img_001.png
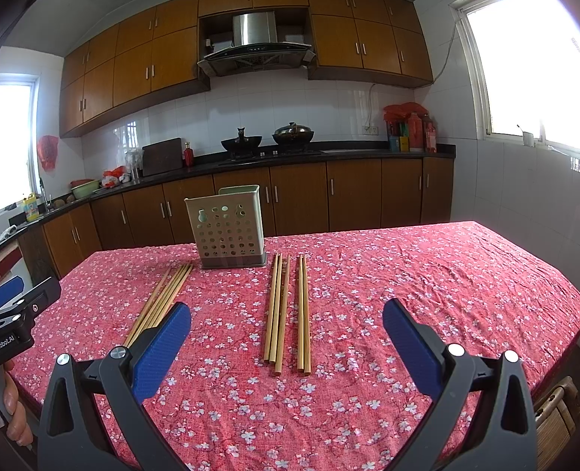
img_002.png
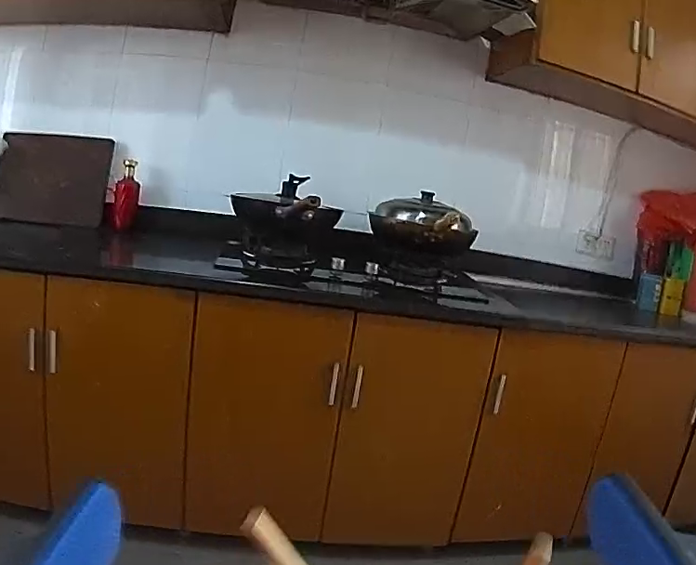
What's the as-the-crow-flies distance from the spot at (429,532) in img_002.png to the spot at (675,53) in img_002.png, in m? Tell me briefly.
Looks like 1.71 metres.

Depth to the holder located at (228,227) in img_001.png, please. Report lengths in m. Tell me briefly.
About 0.40 metres.

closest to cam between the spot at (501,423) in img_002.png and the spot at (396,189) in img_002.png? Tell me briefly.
The spot at (501,423) in img_002.png is nearer.

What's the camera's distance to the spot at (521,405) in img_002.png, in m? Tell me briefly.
Close to 1.46 metres.

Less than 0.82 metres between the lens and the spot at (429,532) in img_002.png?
No

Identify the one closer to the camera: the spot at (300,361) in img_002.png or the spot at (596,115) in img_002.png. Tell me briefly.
The closer one is the spot at (300,361) in img_002.png.

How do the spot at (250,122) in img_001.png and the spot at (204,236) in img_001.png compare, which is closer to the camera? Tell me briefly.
The spot at (204,236) in img_001.png, it seems.

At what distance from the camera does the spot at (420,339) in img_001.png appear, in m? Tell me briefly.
I'd say 0.07 metres.

